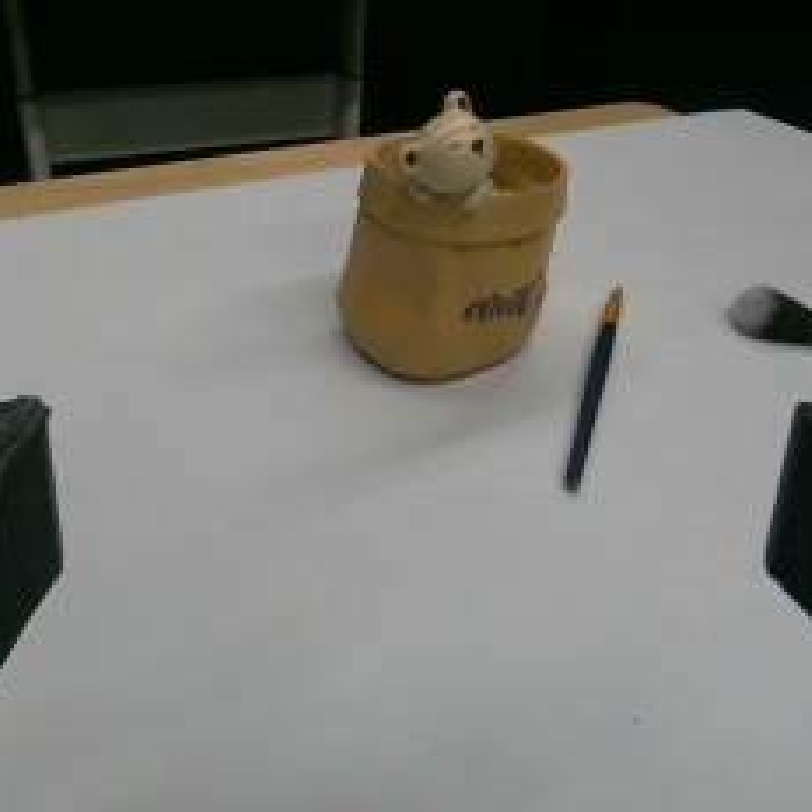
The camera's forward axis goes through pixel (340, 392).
Relative to the camera, what is the 3D location of the thin paintbrush? Give three values in cm along the axes x right, y down, z forward. [10.0, -0.3, 30.0]
